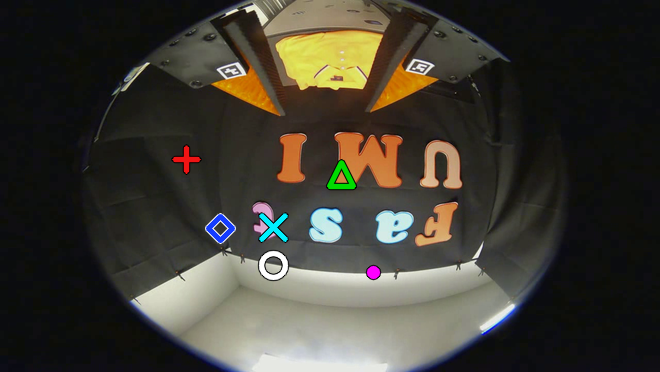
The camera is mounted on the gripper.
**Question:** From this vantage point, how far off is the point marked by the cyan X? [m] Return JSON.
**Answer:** {"value_m": 1.069}

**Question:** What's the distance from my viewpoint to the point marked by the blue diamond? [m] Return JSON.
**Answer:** {"value_m": 1.161}

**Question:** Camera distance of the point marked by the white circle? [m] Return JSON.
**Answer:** {"value_m": 1.284}

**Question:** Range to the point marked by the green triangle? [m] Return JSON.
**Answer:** {"value_m": 0.932}

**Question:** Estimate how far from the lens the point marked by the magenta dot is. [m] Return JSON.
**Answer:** {"value_m": 1.087}

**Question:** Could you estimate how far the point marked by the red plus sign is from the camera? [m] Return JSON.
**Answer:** {"value_m": 0.798}

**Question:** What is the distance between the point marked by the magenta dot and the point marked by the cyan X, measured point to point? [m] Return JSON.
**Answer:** {"value_m": 0.853}

